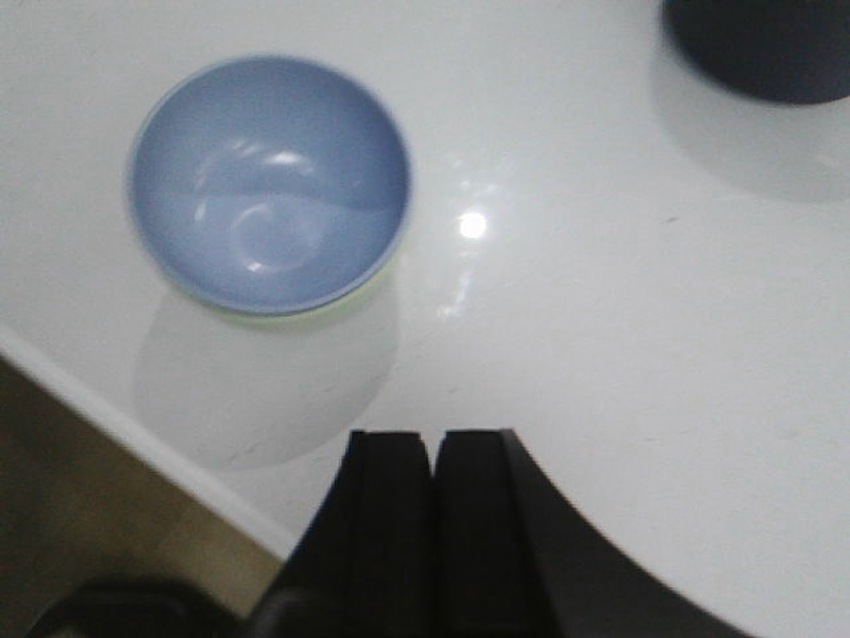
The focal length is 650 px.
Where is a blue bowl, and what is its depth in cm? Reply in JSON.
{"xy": [270, 178], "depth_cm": 37.1}
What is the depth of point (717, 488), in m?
0.328
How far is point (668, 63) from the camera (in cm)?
45.1
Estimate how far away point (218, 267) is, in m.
0.345
